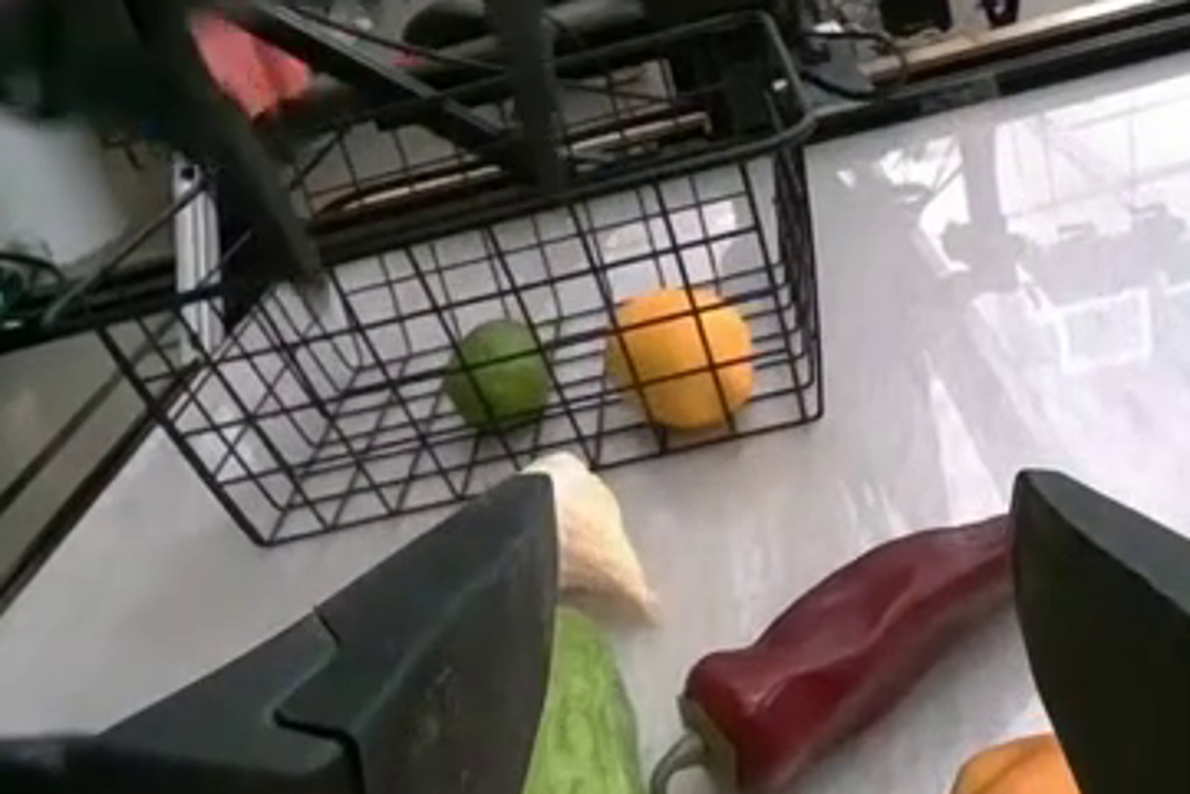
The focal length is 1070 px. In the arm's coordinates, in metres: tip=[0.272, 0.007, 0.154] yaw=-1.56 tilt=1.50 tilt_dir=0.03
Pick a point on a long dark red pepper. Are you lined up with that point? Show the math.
Long dark red pepper: pixel (792, 693)
Where the gripper would land if it went straight down: below the image
Gap right in the image: about -0.016 m
Gap up in the image: about 0.109 m
Image right, in the arm's axes = (cos(yaw), sin(yaw)) = (cos(-1.56), sin(-1.56)) = (0.011, -1.000)
Image up, in the arm's axes = (-sin(yaw), cos(yaw)) = (1.000, 0.011)
Move = gap right * image right + gap up * image up = -0.016 * (0.011, -1.000) + 0.109 * (1.000, 0.011) = (0.109, 0.017) m
Target = tip + move = (0.272, 0.007) + (0.109, 0.017) = (0.381, 0.024) m
Distance to move = sqrt(0.109^2 + 0.017^2) = 0.110 m
Lined up (within 0.02 m)? 0.110 >= 0.02, so no
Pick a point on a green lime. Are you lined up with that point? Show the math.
Green lime: pixel (499, 367)
Where the gripper would land if it went straight down: below the image
Gap right in the image: about -0.122 m
Gap up in the image: about 0.313 m
Image right, in the arm's axes = (cos(yaw), sin(yaw)) = (cos(-1.56), sin(-1.56)) = (0.011, -1.000)
Image up, in the arm's axes = (-sin(yaw), cos(yaw)) = (1.000, 0.011)
Move = gap right * image right + gap up * image up = -0.122 * (0.011, -1.000) + 0.313 * (1.000, 0.011) = (0.312, 0.125) m
Target = tip + move = (0.272, 0.007) + (0.312, 0.125) = (0.584, 0.132) m
Distance to move = sqrt(0.312^2 + 0.125^2) = 0.336 m
Lined up (within 0.02 m)? 0.336 >= 0.02, so no
